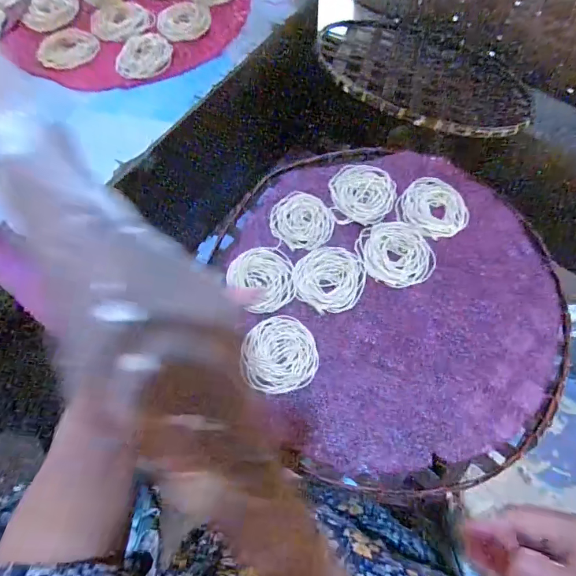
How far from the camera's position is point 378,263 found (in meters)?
0.437

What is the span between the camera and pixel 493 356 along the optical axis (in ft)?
1.303

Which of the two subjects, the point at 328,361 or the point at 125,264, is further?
the point at 328,361

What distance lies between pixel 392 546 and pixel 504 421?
157 millimetres

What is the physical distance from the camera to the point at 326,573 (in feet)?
0.831

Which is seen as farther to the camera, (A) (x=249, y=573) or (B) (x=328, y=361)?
(B) (x=328, y=361)

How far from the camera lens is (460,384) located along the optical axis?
387 millimetres

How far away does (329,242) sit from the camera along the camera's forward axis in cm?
44.7

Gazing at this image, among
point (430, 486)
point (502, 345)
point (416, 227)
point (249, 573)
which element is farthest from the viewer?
point (416, 227)

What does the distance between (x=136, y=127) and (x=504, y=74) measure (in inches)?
23.45

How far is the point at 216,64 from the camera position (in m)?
0.523

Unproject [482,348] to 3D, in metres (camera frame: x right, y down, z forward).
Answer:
(0.198, 0.062, 0.402)

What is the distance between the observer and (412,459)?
0.355 m

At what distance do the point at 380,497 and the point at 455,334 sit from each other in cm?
17.7

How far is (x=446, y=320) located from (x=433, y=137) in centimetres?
23.6

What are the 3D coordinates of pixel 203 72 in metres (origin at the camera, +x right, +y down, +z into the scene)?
(-0.108, -0.276, 0.520)

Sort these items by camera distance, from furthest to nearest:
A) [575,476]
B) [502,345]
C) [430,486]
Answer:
[575,476] → [502,345] → [430,486]

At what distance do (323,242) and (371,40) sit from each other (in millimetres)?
400

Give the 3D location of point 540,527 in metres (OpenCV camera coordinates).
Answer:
(0.171, 0.162, 0.262)

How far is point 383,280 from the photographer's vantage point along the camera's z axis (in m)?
0.431

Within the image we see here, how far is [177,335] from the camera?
148mm

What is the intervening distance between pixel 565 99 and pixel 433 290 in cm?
48.2
